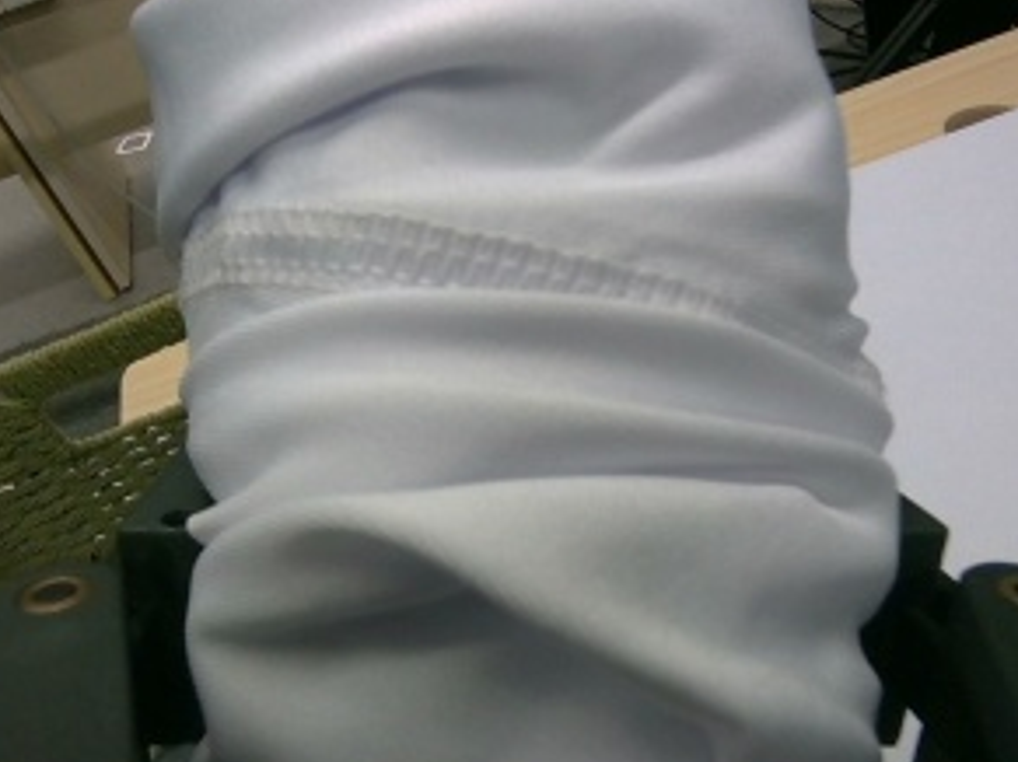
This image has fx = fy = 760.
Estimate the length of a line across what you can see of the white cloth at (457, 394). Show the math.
Actual span ≈ 6.7 cm
Edge pixels: (187, 394), (879, 394)
Span in the image = 879 − 187 = 692 px
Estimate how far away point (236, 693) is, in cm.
6.8
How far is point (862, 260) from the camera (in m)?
0.394
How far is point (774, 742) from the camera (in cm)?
6.1
